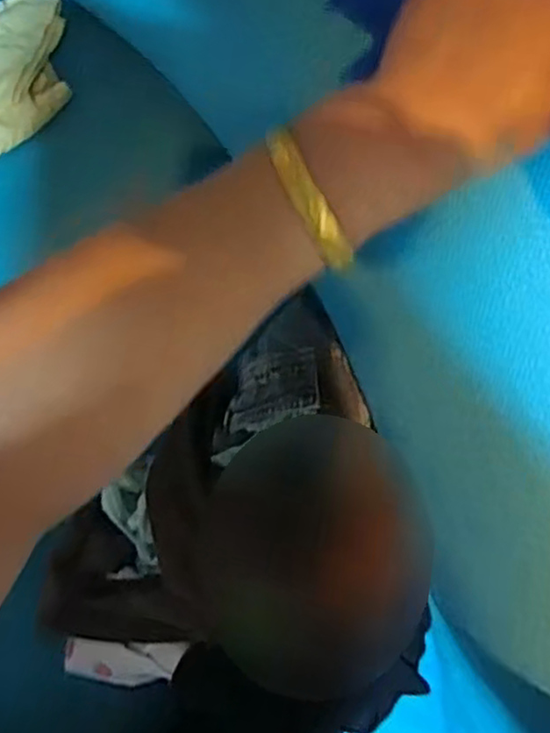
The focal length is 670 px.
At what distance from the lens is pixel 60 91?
2.468ft

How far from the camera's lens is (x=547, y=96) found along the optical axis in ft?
0.741

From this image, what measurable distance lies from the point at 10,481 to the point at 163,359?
6.2cm

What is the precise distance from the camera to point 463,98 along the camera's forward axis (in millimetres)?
228

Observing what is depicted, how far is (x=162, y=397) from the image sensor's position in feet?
0.866

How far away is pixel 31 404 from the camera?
0.796 feet

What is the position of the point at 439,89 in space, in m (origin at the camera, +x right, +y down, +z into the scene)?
(0.061, -0.103, 0.228)

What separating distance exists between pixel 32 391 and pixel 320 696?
0.550m

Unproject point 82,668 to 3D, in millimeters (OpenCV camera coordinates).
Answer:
(-178, 261, 742)

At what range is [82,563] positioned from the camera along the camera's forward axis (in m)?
0.751

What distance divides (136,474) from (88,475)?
50.8cm

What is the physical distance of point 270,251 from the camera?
0.248 m

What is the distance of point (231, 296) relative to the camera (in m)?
0.255

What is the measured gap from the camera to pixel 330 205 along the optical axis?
0.243 metres

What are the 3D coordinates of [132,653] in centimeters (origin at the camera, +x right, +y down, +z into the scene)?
(-13.2, 25.0, 74.2)
